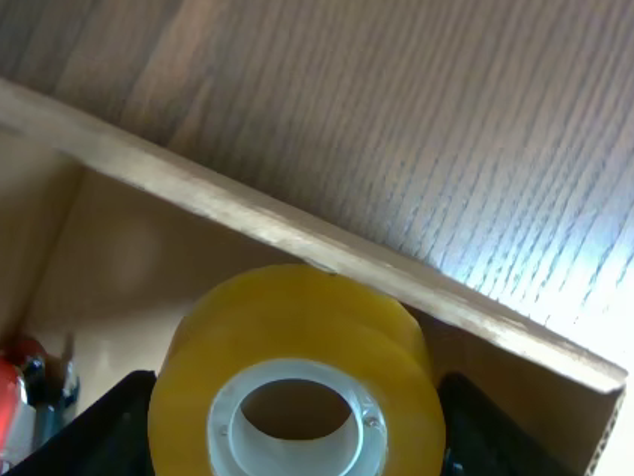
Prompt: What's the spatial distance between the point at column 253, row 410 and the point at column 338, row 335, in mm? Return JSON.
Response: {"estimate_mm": 24}

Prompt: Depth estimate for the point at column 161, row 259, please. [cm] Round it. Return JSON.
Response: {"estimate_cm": 17}

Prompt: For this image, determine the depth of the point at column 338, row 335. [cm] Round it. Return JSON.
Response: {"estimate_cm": 8}

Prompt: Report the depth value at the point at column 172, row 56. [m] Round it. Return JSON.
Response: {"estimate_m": 0.17}

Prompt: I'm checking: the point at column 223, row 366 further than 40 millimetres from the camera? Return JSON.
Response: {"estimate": true}

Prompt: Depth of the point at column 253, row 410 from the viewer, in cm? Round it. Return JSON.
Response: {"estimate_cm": 9}

